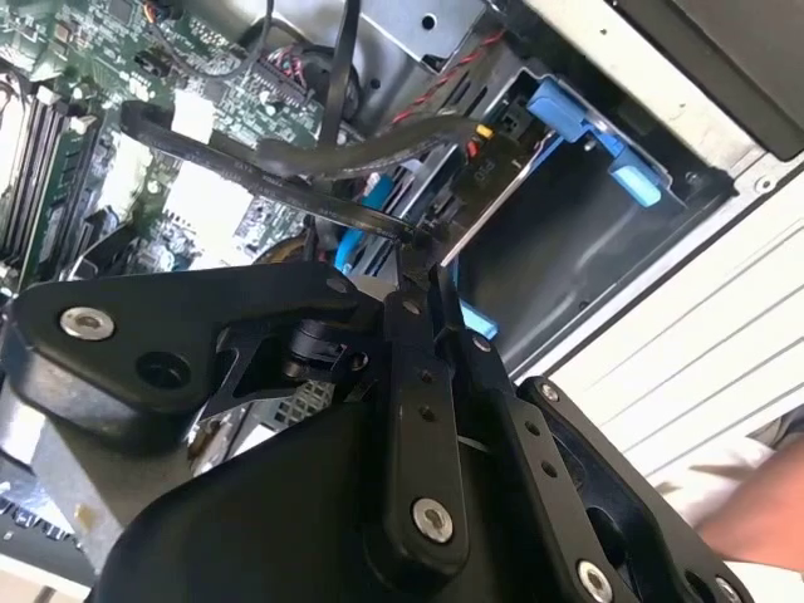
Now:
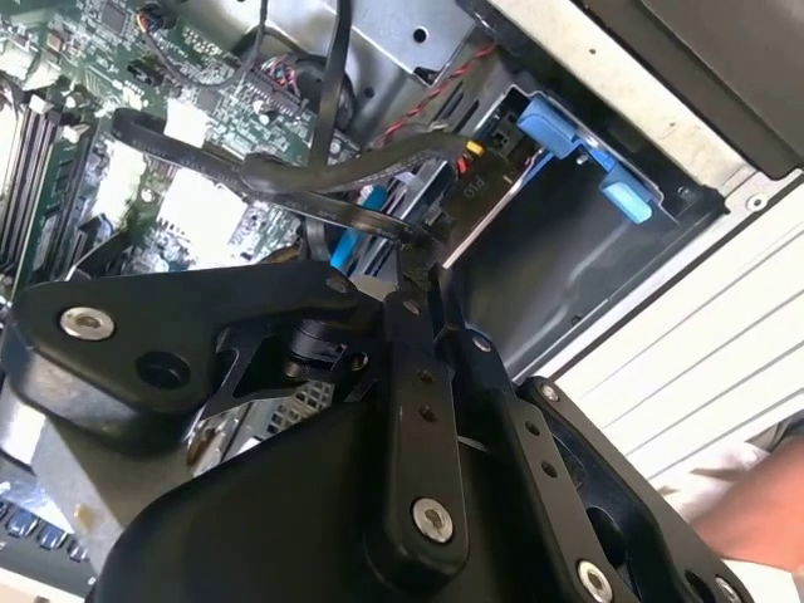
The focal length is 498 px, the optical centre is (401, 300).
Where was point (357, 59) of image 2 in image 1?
[363, 50]
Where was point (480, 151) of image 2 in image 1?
[490, 134]
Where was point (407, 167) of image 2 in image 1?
[415, 154]
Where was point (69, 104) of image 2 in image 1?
[76, 96]
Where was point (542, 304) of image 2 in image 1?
[548, 291]
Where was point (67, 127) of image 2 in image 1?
[74, 118]
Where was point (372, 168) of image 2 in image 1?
[382, 153]
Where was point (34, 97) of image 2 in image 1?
[42, 88]
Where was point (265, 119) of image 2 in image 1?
[271, 110]
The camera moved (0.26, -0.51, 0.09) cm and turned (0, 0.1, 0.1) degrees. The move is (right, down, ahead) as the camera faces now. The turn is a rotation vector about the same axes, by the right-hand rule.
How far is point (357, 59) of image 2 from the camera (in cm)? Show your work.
Match in image 1: (363, 50)
Lens distortion: small
Without the rotation = (363, 50) rotated by (0, -0.1, -0.1) degrees = (362, 50)
Disparity in y = 50 - 59 = -9 px, too small to triangulate
Estimated depth: about 26.9 cm
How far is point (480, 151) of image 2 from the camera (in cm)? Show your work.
Match in image 1: (490, 134)
Lens distortion: small
Without the rotation = (490, 134) rotated by (0, -0.1, -0.1) degrees = (489, 134)
Disparity in y = 134 - 151 = -17 px
Pixels from centre = 134 - 300 = -166 px
Depth = (focal length * move down - pixels from centre * move ahead) / disparity = (498 * (-0.51) - (-166) * 0.09) / (-17) = (-253.98 - (-14.94)) / (-17) = -239.04 / (-17) = 14.1 cm
